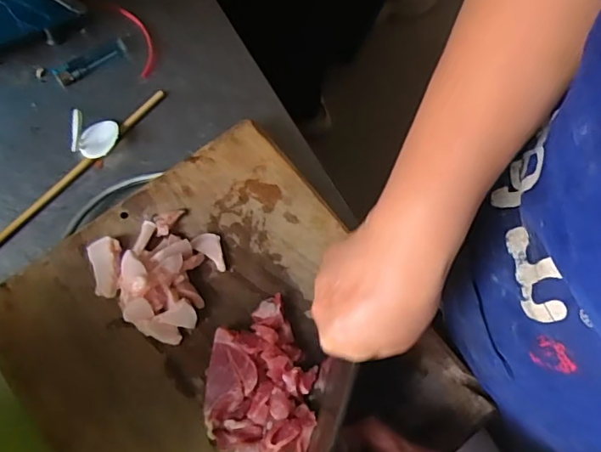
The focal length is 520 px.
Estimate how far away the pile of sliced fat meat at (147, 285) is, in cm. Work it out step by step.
Opposite edges: (87, 245), (195, 327)
Physical span across the view ≈ 12.0 cm
Apparent span = √((195 − 87)² + (327 − 245)²) = 136 px
Depth = focal length × physical span ÷ apparent span = 520 × 12.0 ÷ 136 = 45.9 cm
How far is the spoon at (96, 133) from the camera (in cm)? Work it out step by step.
Opposite edges: (73, 109), (105, 156)
Physical span across the view ≈ 5.7 cm
Apparent span = √((105 − 73)² + (156 − 109)²) = 57 px
Depth = focal length × physical span ÷ apparent span = 520 × 5.7 ÷ 57 = 52.0 cm
